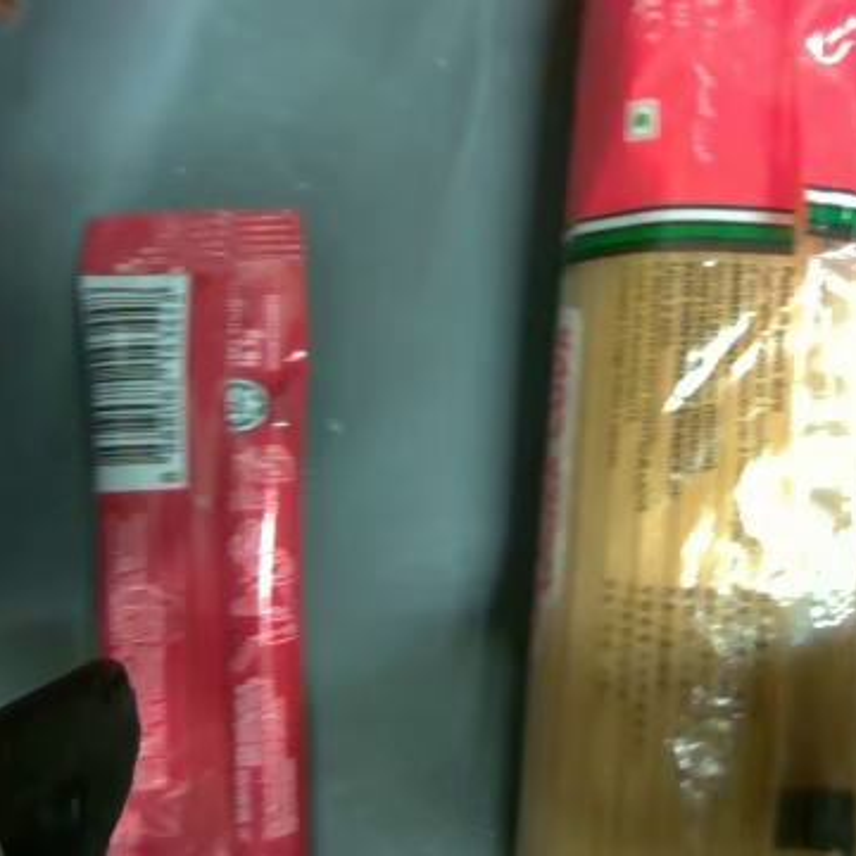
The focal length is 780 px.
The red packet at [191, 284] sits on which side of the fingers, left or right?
left

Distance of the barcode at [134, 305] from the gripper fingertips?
approximately 3.1 in

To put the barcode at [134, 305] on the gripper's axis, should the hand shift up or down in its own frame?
up

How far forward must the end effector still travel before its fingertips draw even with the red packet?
approximately 1.6 in

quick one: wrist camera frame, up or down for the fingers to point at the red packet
up

